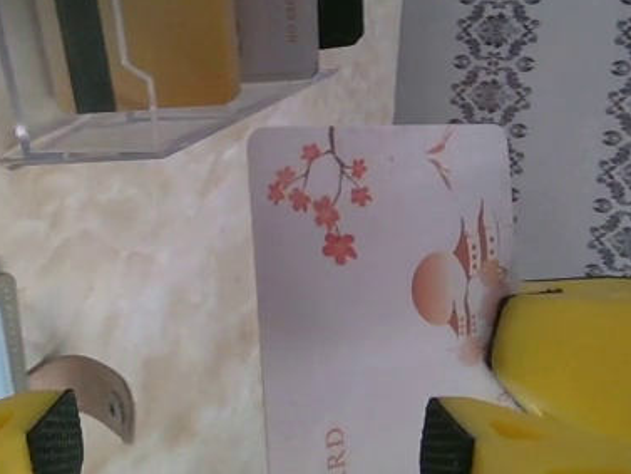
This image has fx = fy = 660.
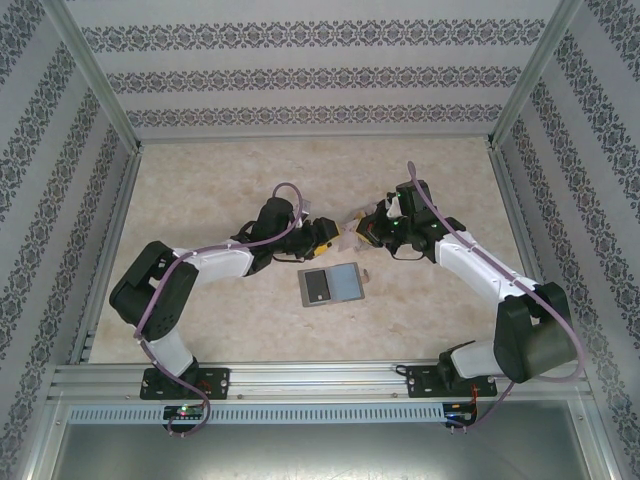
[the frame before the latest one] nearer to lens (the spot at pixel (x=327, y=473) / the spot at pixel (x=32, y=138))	The spot at pixel (x=327, y=473).
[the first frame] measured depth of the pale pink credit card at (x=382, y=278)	12 centimeters.
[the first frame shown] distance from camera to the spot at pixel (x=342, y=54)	44 centimeters.
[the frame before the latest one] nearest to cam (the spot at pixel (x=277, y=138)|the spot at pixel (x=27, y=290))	The spot at pixel (x=277, y=138).
